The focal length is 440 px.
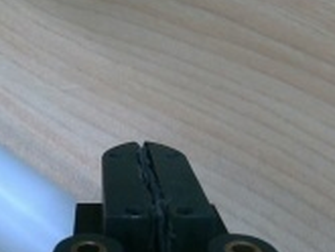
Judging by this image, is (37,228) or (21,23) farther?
(21,23)

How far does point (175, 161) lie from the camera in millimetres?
96

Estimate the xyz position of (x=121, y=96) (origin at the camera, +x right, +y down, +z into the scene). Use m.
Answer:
(-0.016, -0.010, 0.150)

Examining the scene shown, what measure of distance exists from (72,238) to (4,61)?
102 mm

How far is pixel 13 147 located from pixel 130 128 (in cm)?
3.9

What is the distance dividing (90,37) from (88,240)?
104 mm

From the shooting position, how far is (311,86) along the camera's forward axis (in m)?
0.156

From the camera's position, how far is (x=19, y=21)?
0.535ft

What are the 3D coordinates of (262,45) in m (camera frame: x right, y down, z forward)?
(0.033, -0.028, 0.163)

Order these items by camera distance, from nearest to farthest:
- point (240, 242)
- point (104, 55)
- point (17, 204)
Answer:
point (240, 242) → point (17, 204) → point (104, 55)

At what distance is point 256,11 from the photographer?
6.73 inches

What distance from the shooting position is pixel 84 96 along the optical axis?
0.149 meters

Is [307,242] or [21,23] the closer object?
[307,242]

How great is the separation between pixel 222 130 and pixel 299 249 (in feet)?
0.138

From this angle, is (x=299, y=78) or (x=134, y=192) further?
(x=299, y=78)

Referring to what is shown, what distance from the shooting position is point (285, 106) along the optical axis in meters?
0.152

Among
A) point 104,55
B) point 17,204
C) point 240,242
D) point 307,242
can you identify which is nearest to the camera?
point 240,242

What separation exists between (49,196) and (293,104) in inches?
3.46

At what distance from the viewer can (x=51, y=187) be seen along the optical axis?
4.30 inches

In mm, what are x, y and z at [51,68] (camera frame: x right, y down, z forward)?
(-41, -21, 154)

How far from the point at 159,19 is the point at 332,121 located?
0.069m

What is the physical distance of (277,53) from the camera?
162mm

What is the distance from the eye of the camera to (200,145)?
5.65 inches
